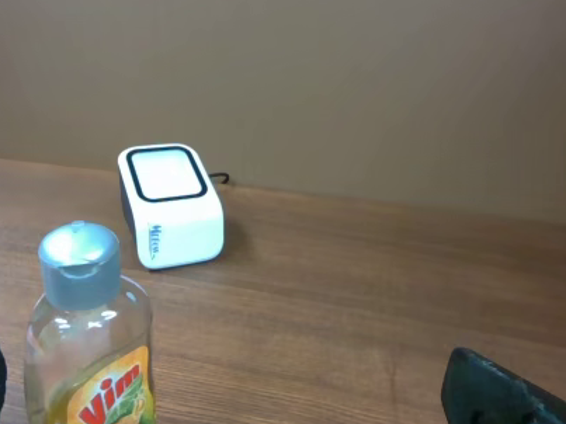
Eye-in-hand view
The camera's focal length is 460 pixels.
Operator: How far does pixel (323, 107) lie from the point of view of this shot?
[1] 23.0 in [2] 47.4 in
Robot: 1
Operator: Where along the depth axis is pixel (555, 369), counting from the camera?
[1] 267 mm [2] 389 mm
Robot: 2
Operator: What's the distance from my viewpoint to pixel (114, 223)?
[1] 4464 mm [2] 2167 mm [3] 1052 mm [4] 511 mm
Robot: 4
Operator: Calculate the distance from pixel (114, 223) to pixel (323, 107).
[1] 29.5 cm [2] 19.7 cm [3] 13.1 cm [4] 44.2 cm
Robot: 1
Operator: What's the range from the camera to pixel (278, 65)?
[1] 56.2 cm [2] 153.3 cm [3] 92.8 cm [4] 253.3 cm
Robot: 1
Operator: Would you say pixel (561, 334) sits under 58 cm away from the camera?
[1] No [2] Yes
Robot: 2
